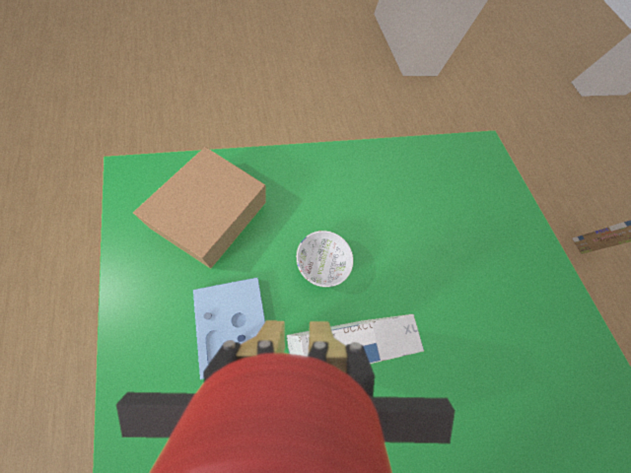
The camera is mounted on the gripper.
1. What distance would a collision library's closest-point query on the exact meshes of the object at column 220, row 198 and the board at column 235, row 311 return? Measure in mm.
32
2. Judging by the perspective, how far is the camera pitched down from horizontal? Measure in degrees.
67
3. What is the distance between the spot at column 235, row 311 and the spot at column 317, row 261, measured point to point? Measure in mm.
153
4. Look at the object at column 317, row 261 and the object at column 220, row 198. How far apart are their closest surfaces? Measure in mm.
99
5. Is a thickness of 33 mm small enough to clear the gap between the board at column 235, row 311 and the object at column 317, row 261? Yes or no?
yes
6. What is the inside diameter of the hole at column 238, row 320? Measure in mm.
21
